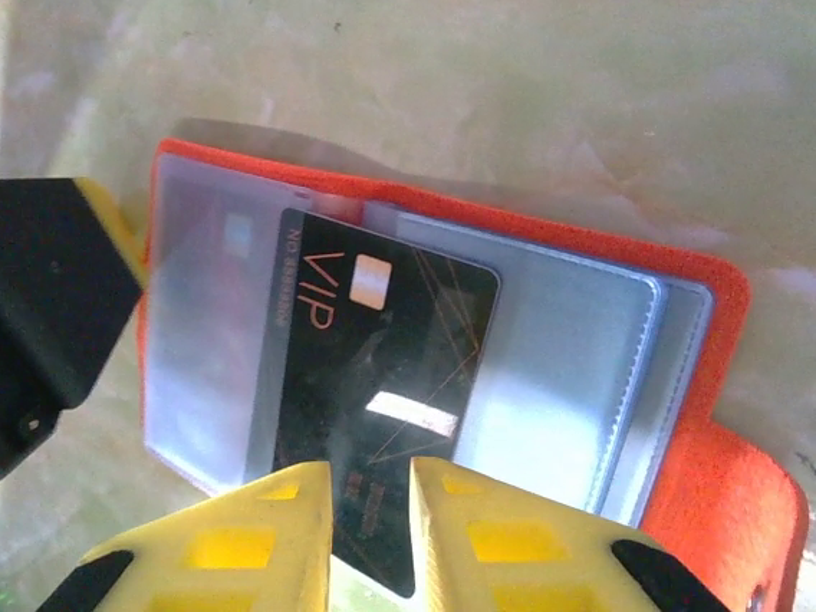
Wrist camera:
(1) After exchanging the two side halves of this picture, would the left half contain the part of the orange-red card holder located at (x=747, y=487)?
Solution: yes
(2) If this photo were cropped to just its left half, would most of the orange-red card holder located at (x=747, y=487) survive the crop?
Solution: no
